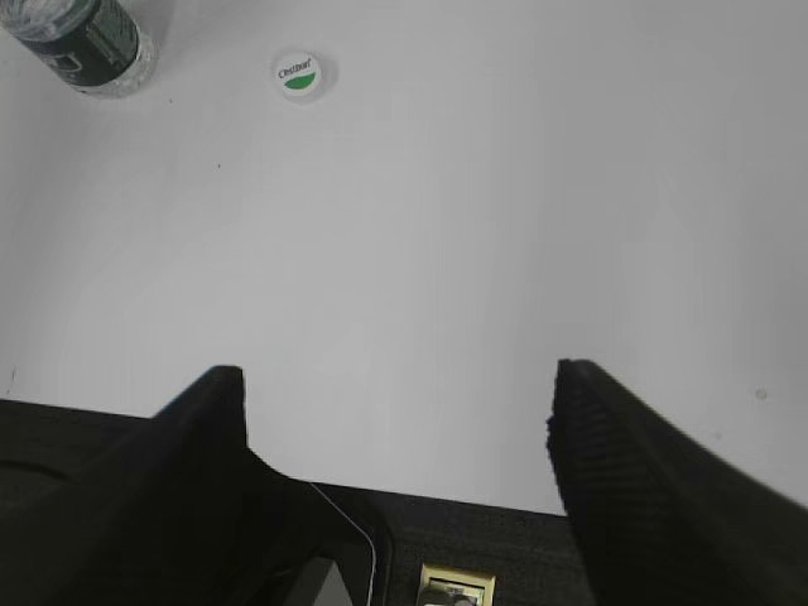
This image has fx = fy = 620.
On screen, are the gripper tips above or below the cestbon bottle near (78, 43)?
Below

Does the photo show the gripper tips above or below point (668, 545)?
Above

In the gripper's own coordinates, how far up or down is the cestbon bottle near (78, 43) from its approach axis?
Up by 5.0 cm

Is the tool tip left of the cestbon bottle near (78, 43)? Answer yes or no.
No

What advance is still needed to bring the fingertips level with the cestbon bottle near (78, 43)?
27.6 cm

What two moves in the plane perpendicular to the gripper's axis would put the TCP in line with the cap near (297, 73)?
Left by 6.0 cm, up by 2.9 cm

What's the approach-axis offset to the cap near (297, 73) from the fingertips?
32.1 cm

